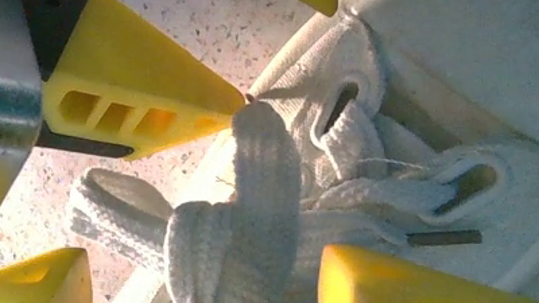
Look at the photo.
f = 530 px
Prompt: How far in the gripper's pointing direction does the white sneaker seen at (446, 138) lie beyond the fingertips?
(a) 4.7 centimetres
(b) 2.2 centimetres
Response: (a) 4.7 centimetres

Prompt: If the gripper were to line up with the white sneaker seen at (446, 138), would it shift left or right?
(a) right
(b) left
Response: (a) right

